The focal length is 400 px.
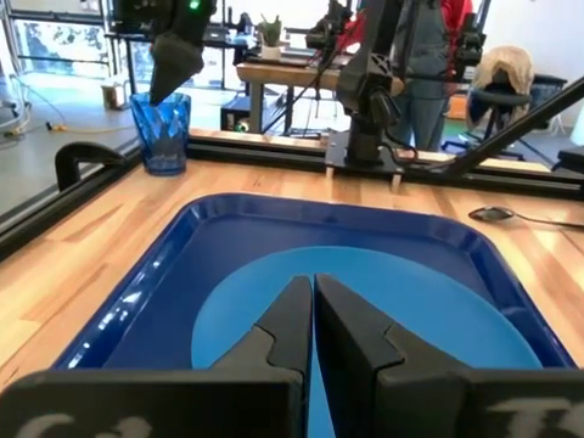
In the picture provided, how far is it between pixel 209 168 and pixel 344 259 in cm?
34.4

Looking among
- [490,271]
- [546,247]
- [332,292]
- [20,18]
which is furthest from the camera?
[20,18]

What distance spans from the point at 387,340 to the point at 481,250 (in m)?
0.420

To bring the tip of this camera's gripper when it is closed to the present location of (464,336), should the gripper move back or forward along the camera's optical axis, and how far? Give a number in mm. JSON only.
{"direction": "forward", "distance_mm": 206}

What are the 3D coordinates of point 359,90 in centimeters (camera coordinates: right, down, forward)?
(9.9, -18.9, 58.8)

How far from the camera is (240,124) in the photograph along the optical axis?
2.561m

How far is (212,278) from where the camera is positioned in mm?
384

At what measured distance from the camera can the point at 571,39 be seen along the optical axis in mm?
3371

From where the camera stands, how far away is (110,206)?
50.2cm

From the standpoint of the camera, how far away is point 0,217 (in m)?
2.155

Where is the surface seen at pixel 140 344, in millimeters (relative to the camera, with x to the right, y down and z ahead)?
(-118, 98, 299)

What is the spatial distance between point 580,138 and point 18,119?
4.908 meters

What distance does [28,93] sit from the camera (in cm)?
430.2

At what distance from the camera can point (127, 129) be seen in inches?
143.03

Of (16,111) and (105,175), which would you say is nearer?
(105,175)

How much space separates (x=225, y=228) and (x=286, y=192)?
0.141 m

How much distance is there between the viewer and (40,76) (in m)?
4.527

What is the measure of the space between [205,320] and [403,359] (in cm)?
25.8

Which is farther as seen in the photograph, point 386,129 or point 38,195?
point 38,195

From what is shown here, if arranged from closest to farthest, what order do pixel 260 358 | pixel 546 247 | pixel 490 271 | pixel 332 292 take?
pixel 260 358 < pixel 332 292 < pixel 490 271 < pixel 546 247

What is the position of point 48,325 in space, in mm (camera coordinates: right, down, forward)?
(-199, 87, 309)

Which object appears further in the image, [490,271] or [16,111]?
[16,111]

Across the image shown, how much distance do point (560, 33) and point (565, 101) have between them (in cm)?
359.6

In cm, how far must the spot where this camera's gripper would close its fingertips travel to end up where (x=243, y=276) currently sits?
24.5

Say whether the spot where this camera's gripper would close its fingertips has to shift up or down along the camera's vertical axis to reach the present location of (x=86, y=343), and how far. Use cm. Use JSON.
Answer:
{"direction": "down", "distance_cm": 6.7}

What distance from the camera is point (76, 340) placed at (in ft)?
0.882

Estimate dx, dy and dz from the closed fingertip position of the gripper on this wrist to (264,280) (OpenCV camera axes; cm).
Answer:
(-3.0, 3.5, 24.2)
